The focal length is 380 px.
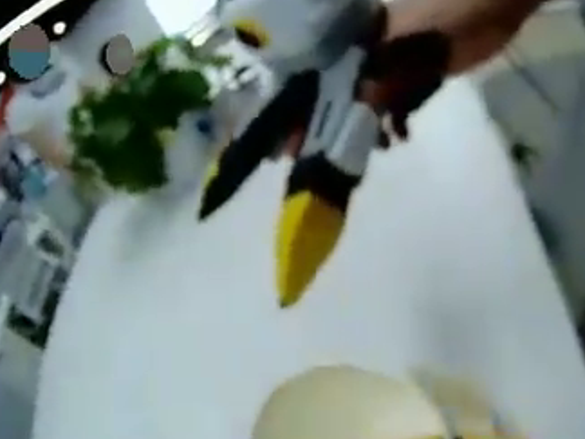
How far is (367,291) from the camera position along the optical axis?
360 mm

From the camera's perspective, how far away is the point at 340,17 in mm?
191

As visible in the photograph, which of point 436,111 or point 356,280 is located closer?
point 356,280

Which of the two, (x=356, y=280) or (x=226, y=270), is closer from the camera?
(x=356, y=280)

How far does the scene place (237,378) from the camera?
1.289 ft

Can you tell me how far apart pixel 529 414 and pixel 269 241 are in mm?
370

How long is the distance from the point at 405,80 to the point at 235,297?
0.349 m

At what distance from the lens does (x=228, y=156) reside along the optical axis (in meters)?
0.282

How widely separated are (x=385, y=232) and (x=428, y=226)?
1.90 inches

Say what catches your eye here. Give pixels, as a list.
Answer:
- plant (123, 127)

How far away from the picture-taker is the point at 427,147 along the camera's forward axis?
17.62 inches

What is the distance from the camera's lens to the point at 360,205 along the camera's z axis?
0.446 m

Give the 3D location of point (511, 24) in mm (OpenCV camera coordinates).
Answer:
(121, -128, 191)

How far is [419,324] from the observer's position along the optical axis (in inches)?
12.00

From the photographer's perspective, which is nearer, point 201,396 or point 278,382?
point 278,382

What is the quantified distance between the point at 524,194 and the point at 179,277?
50.2cm

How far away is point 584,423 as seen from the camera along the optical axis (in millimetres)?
174

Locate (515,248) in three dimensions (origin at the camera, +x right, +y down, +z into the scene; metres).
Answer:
(0.192, 0.023, 0.293)
